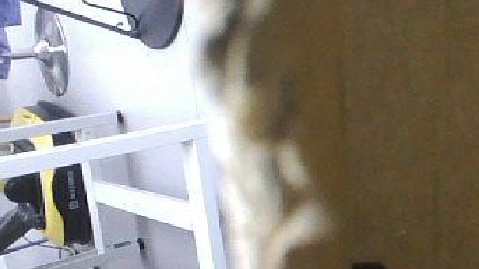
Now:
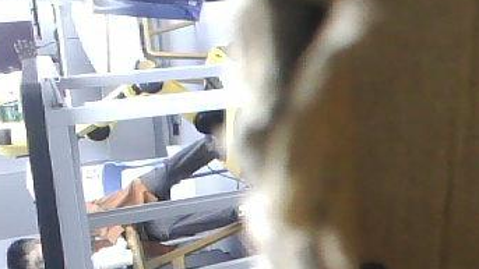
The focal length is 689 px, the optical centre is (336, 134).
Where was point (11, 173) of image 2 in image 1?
out of view
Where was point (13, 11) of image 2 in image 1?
out of view
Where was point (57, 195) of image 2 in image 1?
out of view
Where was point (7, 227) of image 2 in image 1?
out of view
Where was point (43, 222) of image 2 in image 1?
out of view
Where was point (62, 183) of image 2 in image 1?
out of view
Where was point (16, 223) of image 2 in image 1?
out of view
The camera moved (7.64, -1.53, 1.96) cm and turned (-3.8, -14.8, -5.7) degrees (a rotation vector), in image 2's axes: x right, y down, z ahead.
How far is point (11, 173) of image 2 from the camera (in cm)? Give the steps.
In image 1: out of view, so can't triangulate
Depth ~ 475.2 cm
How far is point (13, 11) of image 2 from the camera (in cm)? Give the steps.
In image 1: out of view, so can't triangulate
Depth ~ 449.1 cm
